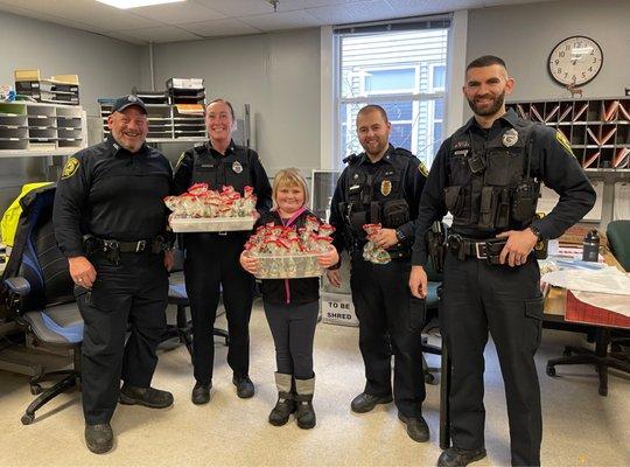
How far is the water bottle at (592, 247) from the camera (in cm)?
288.9
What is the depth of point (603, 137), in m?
3.695
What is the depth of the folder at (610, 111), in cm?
366.0
